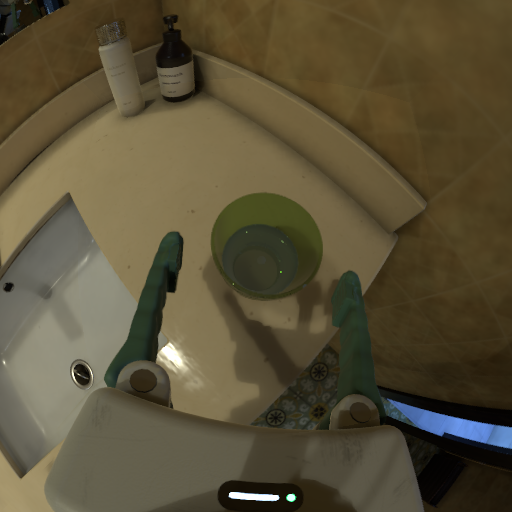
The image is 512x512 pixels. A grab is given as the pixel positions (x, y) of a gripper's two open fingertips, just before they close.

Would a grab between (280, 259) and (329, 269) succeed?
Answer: Yes

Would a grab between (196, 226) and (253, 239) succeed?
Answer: Yes

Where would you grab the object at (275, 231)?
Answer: [[209, 281], [315, 279]]

